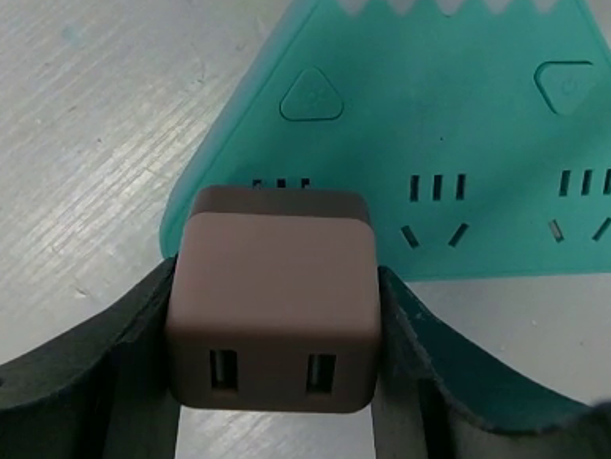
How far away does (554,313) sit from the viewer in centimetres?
21.1

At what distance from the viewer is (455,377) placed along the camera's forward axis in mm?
82

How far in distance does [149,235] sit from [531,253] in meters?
0.116

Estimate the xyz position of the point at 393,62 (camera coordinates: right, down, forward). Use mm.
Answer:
(22, -41, 150)

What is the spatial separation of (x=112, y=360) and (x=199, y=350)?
2.5 centimetres

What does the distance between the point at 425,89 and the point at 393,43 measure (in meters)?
0.014

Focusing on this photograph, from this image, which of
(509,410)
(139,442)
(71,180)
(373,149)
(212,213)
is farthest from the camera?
(71,180)

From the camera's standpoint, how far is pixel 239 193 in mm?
136

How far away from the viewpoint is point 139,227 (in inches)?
7.79

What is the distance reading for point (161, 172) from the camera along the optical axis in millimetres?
196

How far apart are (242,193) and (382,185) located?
1.66 inches

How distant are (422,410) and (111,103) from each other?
0.149 metres

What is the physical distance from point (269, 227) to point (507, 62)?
7.6cm

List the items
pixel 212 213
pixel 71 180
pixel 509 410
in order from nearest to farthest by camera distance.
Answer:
pixel 509 410, pixel 212 213, pixel 71 180

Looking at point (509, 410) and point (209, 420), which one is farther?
point (209, 420)

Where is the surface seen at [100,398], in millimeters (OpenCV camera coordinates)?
(-27, 22, 82)

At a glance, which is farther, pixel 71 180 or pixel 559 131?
pixel 71 180

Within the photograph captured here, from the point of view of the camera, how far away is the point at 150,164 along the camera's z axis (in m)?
0.195

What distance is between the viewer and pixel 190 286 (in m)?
0.114

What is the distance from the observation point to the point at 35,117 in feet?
0.626

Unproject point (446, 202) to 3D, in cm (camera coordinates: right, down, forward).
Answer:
(3.7, -0.7, 16.4)

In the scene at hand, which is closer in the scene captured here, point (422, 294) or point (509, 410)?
point (509, 410)

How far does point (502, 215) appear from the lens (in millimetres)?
168
